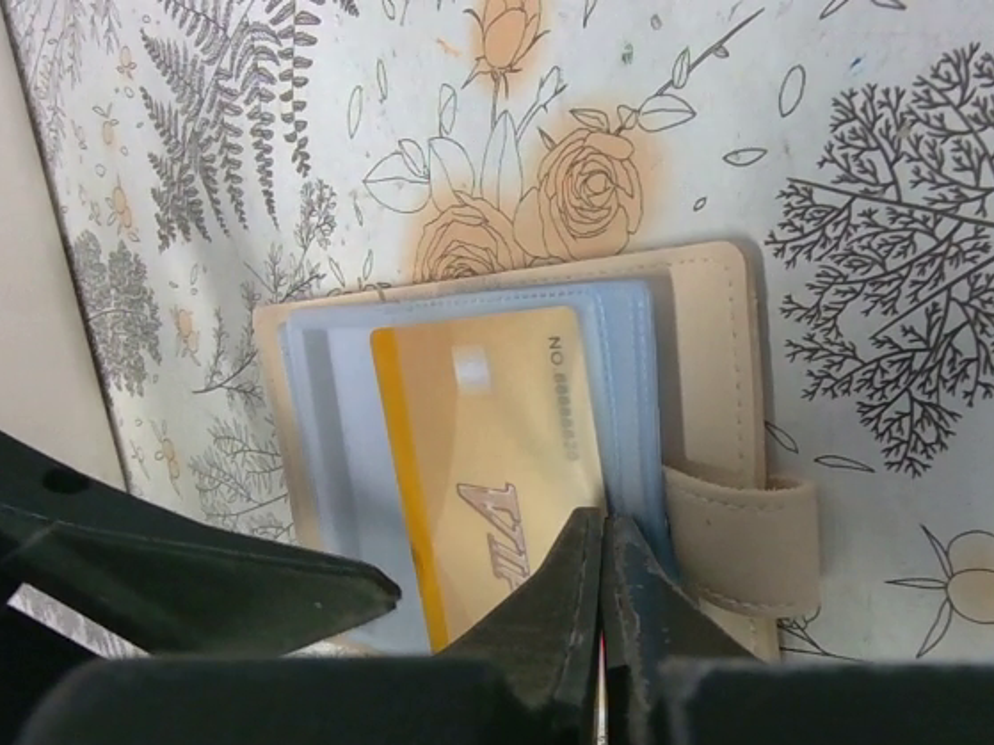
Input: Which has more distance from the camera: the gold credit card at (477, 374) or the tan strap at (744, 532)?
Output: gold credit card
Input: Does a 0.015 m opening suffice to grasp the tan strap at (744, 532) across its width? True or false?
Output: false
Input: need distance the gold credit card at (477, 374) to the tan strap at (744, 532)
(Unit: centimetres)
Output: 6
